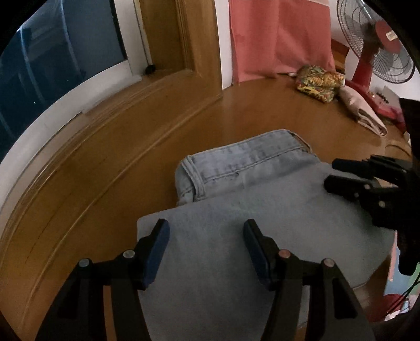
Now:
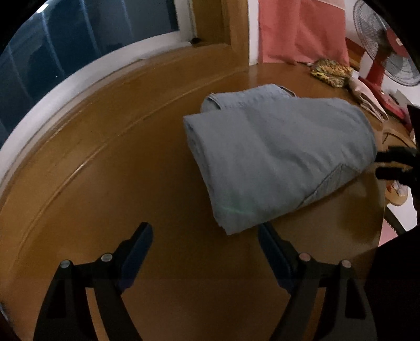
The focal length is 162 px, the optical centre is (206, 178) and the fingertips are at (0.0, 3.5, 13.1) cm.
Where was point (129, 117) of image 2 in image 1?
[77, 206]
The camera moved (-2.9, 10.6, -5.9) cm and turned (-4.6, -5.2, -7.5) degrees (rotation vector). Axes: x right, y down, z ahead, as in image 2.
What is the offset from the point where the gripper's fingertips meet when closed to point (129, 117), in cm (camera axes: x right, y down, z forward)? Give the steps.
Match in image 1: (77, 206)
Lens distortion: too large to triangulate
Depth by eye ≈ 24.1 cm
Right of the camera ≈ -13.3 cm
Down from the camera ≈ -10.5 cm
From the fingertips = (right, down, depth) − fingertips = (-13.3, -10.5, 24.1) − (0.0, 3.5, 13.1) = (-13.3, -14.0, 11.0) cm
Between the fingers? no
